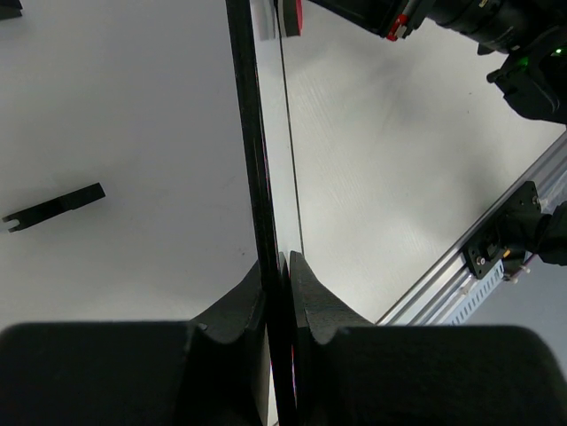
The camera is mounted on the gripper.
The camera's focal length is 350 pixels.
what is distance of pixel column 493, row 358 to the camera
Around 3.1 cm.
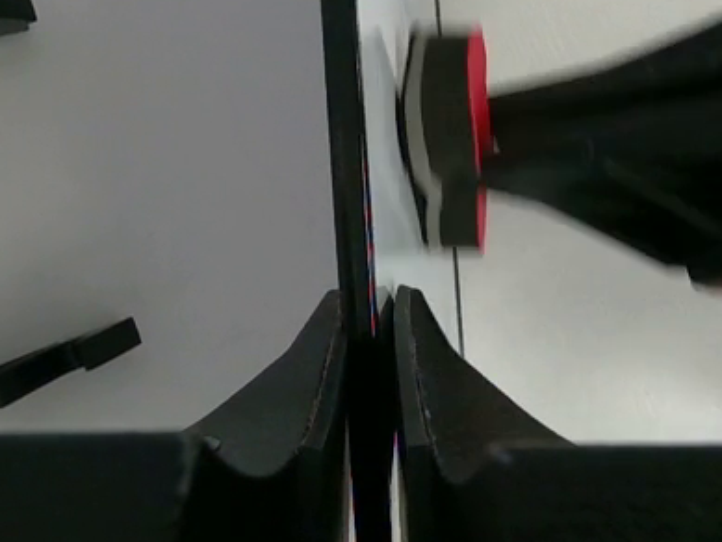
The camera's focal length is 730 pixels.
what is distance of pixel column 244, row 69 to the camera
Around 36.0 cm.
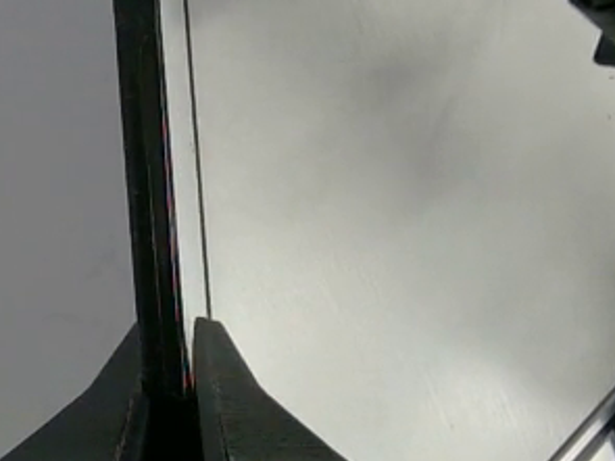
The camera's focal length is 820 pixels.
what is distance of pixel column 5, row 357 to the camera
Around 33.9 cm.
